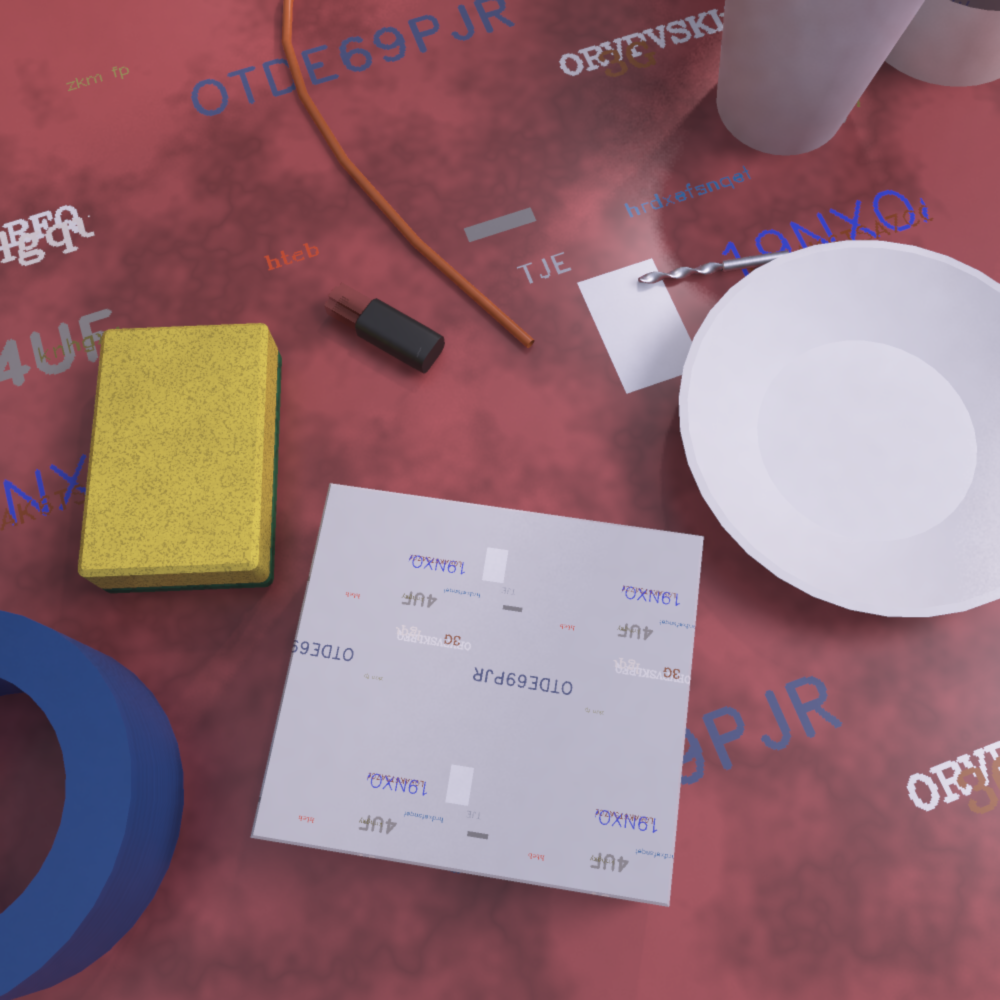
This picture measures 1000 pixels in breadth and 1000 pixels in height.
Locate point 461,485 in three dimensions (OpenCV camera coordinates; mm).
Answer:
(-14, -5, 364)

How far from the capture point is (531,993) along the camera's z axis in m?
0.309

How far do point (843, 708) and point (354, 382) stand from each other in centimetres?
20.8

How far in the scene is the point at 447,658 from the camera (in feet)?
0.984

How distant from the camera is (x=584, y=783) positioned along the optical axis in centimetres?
28.8

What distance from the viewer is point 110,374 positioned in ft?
1.155

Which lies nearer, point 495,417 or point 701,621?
point 701,621

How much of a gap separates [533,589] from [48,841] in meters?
0.178

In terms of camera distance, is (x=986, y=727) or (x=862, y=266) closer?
(x=986, y=727)

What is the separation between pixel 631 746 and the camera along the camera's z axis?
0.954ft

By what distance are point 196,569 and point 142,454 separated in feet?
0.150

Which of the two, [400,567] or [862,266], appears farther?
[862,266]

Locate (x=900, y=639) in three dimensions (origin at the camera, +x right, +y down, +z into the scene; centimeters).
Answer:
(13.6, 4.8, 34.3)

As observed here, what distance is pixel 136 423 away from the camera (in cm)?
34.6

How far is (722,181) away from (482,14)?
5.12 inches

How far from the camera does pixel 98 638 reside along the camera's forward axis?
13.67 inches

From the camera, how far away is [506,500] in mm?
362
